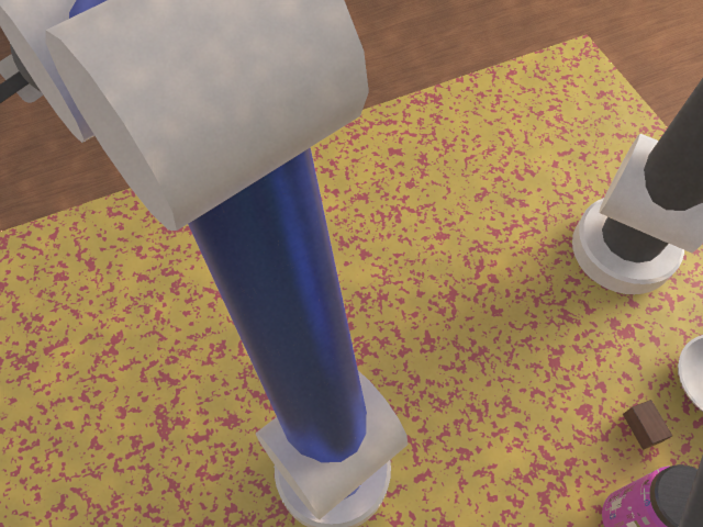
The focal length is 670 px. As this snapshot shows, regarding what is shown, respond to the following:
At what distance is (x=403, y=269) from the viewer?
2.674 feet

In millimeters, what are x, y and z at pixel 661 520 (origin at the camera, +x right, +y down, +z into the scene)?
(262, 217, 567)

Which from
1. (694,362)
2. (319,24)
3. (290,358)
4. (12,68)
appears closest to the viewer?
(319,24)

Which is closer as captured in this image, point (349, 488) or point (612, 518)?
point (349, 488)

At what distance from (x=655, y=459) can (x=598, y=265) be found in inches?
8.71

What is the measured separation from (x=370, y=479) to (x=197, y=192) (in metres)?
0.479

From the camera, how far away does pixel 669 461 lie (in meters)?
0.709

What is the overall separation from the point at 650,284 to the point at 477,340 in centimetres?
21.3

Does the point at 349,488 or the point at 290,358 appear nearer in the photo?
the point at 290,358

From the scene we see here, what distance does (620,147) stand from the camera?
0.911 meters

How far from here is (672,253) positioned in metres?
0.792

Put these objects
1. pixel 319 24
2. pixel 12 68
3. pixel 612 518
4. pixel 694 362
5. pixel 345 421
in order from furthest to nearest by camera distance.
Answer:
pixel 694 362, pixel 612 518, pixel 12 68, pixel 345 421, pixel 319 24

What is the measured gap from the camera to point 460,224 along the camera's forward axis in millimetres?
848

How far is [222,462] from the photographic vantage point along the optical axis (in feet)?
2.299

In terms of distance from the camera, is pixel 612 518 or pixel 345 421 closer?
pixel 345 421

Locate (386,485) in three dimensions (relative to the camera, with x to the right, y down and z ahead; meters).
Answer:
(0.034, 0.219, 0.660)

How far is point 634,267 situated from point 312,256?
0.560 metres

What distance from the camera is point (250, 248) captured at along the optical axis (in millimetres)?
317

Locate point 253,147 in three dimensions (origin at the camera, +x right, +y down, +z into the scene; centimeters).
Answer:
(-3.8, -4.5, 25.8)

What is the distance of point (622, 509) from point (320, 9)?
563 millimetres

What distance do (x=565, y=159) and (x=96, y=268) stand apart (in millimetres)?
618

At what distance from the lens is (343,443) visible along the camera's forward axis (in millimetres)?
510

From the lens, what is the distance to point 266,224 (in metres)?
0.306
